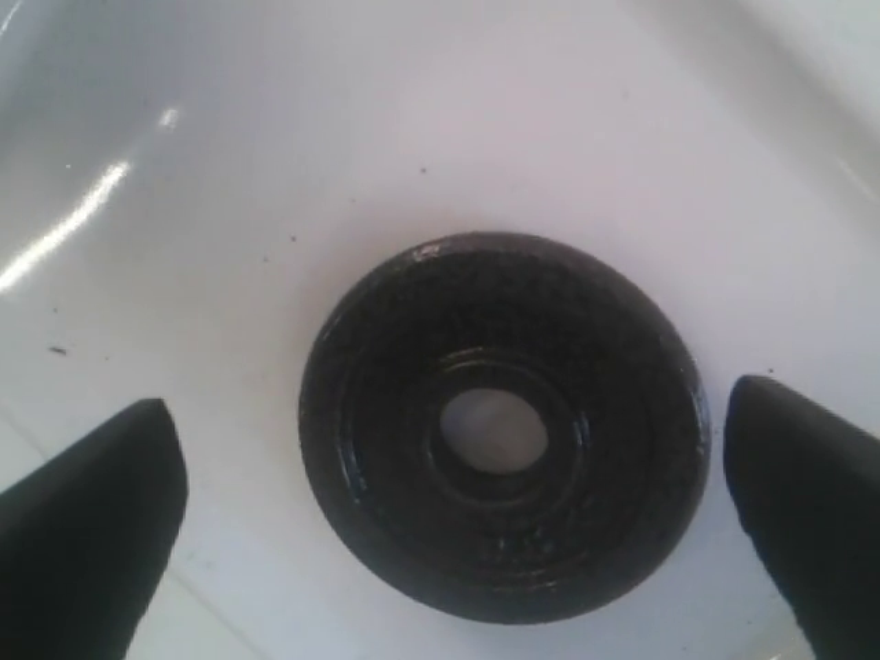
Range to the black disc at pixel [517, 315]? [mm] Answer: Roughly 141 mm.
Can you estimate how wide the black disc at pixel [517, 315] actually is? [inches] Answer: Roughly 3.4 in.
